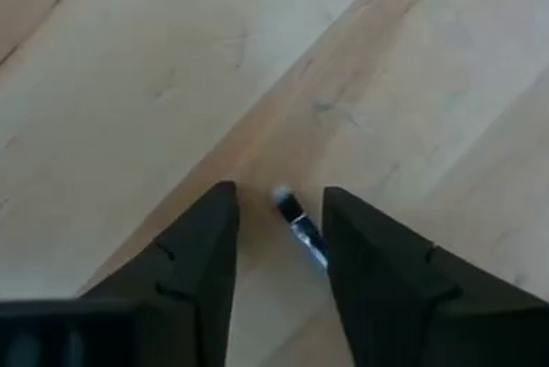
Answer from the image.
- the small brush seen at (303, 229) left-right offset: right 4 mm
